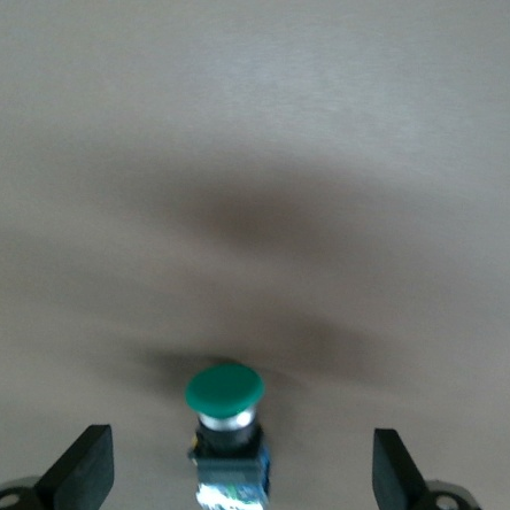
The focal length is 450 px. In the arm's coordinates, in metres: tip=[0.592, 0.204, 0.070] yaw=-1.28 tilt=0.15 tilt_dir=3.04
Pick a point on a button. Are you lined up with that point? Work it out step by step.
Button: at (226, 440)
Going straight down, the gripper lands at: (262, 356)
Error right in the picture ~ -0.016 m
Error up in the picture ~ -0.032 m
Picture right, in the arm's axes = (cos(yaw), sin(yaw)) = (cos(-1.28), sin(-1.28)) = (0.287, -0.958)
Picture up, in the arm's axes = (-sin(yaw), cos(yaw)) = (0.958, 0.287)
Move = error right * picture right + error up * picture up = -0.016 * (0.287, -0.958) + (-0.032) * (0.958, 0.287) = (-0.035, 0.006) m
Target = tip + move = (0.592, 0.204) + (-0.035, 0.006) = (0.557, 0.210) m
Distance to move = sqrt((-0.035)**2 + 0.006**2) = 0.036 m
Lined up (within 0.02 m)? 0.036 >= 0.02, so no
